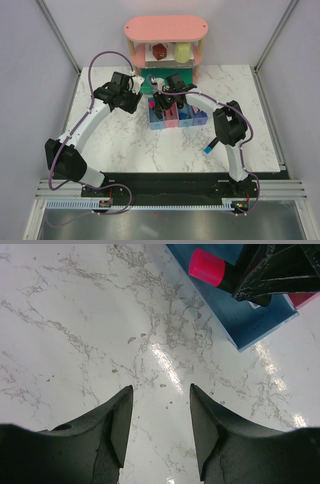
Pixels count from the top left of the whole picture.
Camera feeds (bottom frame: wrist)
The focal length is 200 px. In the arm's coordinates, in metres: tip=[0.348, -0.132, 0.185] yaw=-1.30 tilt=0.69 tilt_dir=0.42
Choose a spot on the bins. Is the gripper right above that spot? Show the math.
Bins: at (250, 324)
Where the gripper would land: (174, 354)
Error right in the picture ≈ 0.110 m
Error up in the picture ≈ 0.048 m
Picture right, in the arm's axes = (cos(yaw), sin(yaw)) = (cos(-1.30), sin(-1.30)) = (0.267, -0.964)
Picture up, in the arm's axes = (-sin(yaw), cos(yaw)) = (0.964, 0.267)
Move = error right × picture right + error up × picture up = 0.110 × (0.267, -0.964) + 0.048 × (0.964, 0.267) = (0.076, -0.093) m
New position = tip + move = (0.348, -0.132) + (0.076, -0.093) = (0.424, -0.225) m
Length of the move = √(0.076² + (-0.093)²) = 0.120 m
Lined up (within 0.02 m)? 0.120 ≥ 0.02, so no
